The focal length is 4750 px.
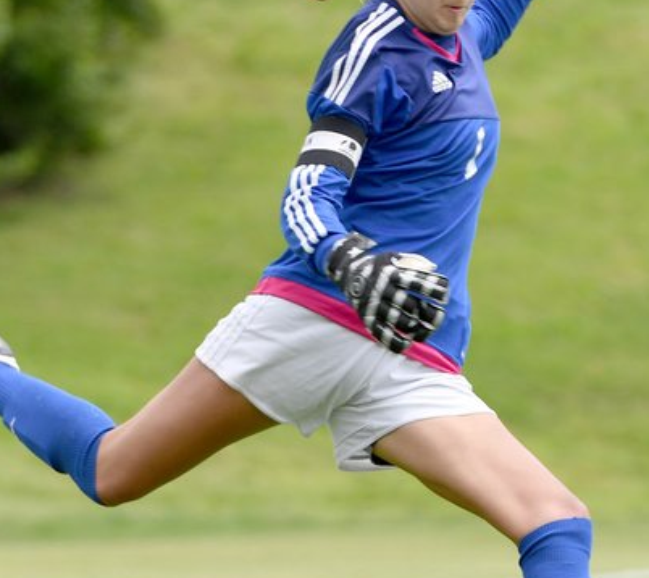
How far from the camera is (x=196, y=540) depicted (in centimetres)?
3236

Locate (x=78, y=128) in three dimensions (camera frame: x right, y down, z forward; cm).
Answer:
(-242, -158, 4670)

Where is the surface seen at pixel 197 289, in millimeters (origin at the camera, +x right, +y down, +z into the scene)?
(-1179, 8, 44223)

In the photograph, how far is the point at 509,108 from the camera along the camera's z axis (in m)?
50.5

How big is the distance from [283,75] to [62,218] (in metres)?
5.66

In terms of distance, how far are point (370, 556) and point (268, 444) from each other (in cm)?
976

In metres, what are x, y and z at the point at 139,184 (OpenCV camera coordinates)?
(-1.89, -1.06, 48.56)

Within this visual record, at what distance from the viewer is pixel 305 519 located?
35.5 metres

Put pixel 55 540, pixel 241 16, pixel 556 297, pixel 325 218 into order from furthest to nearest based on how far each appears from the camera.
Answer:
pixel 241 16 → pixel 556 297 → pixel 55 540 → pixel 325 218

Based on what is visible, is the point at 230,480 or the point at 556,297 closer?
the point at 230,480

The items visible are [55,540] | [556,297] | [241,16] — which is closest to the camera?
[55,540]

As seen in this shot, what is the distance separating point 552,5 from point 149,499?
734 inches

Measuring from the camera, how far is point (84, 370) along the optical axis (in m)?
40.4

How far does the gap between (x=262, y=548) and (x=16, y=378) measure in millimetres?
16808

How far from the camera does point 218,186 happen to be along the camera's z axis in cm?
4807

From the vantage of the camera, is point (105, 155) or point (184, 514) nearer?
point (184, 514)

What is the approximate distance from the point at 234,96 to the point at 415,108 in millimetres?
39715

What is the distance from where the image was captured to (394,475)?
39018 mm

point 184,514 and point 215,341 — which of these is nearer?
point 215,341

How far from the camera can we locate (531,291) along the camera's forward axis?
4444cm

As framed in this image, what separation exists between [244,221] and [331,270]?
35.6m

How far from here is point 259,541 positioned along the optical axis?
3200cm

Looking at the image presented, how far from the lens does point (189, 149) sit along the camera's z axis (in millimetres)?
49708
